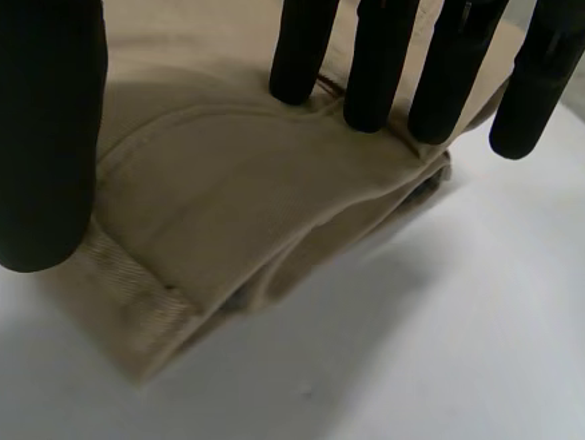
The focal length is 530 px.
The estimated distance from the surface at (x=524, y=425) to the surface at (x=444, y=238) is 8.2 cm.
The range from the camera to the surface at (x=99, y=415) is 11.1 cm.
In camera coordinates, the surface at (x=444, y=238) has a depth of 22.4 cm.
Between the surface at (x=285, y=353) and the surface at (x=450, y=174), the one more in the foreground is the surface at (x=285, y=353).
